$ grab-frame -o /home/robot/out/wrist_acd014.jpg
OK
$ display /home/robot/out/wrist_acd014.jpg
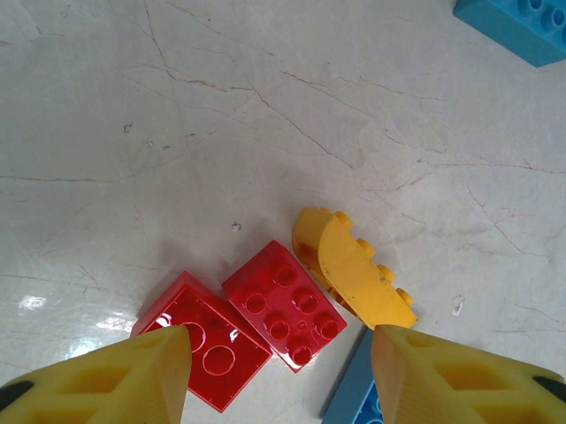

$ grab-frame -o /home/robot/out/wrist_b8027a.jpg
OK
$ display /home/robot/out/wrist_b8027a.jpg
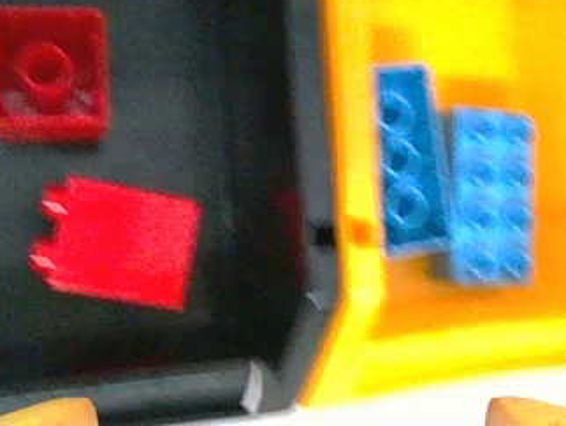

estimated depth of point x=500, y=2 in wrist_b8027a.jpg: 27 centimetres
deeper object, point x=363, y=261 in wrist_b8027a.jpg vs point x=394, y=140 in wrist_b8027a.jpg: Point x=394, y=140 in wrist_b8027a.jpg
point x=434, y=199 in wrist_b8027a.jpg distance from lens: 24 centimetres
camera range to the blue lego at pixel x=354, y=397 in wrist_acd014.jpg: 16 centimetres
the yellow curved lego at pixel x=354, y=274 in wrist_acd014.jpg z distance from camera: 14 centimetres
